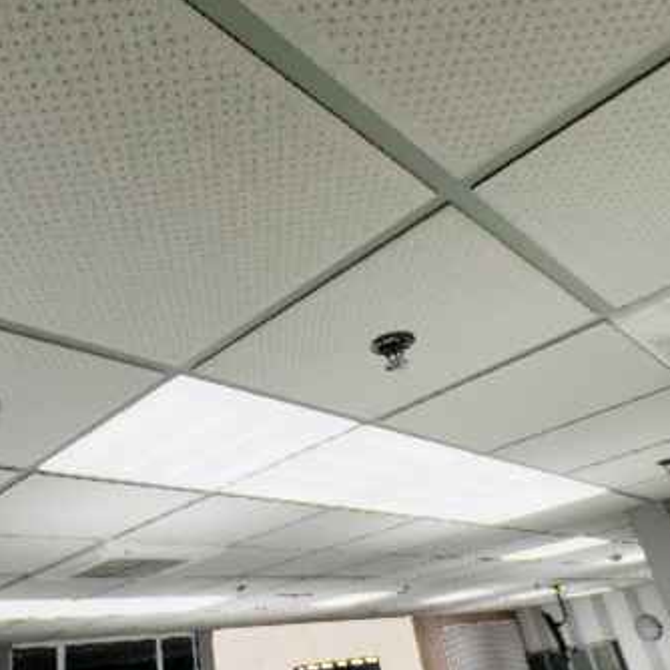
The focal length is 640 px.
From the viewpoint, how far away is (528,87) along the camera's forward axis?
128cm

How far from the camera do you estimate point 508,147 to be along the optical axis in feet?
4.64

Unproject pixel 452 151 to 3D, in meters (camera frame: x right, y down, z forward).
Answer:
(0.23, -0.37, 1.38)

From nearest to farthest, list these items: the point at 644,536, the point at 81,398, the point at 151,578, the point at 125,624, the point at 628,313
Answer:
1. the point at 81,398
2. the point at 628,313
3. the point at 151,578
4. the point at 644,536
5. the point at 125,624

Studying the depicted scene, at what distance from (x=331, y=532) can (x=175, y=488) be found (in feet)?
6.08

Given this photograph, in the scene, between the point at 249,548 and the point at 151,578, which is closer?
the point at 249,548

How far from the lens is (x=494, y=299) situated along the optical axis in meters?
1.99

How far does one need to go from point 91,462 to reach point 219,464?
580 millimetres

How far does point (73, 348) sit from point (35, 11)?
40.1 inches

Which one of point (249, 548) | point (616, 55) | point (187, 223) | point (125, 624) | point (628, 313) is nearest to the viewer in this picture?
point (616, 55)

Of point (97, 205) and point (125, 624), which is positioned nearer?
point (97, 205)

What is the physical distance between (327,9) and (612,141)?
742mm

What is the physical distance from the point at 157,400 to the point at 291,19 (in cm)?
142

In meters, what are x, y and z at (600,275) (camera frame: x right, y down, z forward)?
(0.75, -0.16, 1.99)

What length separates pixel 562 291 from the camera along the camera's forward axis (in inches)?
80.0

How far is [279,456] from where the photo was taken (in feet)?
9.50

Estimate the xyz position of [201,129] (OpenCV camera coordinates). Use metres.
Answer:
(-0.25, -0.37, 1.18)

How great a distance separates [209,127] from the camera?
118 cm

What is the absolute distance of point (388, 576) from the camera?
737cm

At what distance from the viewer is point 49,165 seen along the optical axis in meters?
1.16

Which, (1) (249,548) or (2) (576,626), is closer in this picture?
(1) (249,548)

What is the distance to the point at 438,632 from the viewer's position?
1469cm

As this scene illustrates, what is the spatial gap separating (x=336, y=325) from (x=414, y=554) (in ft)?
16.1
